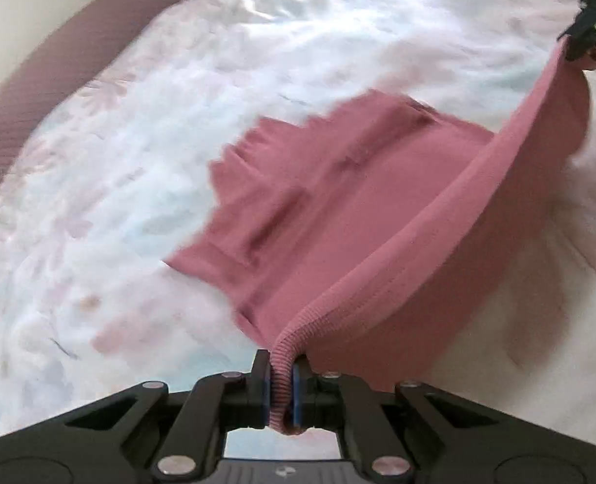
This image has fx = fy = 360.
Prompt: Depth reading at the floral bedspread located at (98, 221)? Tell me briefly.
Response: Estimated at 0.70 meters.

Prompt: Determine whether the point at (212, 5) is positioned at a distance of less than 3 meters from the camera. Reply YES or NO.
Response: YES.

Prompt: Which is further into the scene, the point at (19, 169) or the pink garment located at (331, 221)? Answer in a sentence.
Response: It would be the point at (19, 169).

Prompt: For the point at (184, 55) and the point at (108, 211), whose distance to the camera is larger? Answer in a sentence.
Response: I'd go with the point at (184, 55).

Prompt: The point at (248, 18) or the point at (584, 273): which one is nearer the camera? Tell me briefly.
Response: The point at (584, 273), by the look of it.

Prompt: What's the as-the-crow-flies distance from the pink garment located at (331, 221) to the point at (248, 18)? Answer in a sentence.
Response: I get 1.14 meters.

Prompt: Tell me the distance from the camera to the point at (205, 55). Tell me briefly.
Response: Somewhere near 1.12 meters.

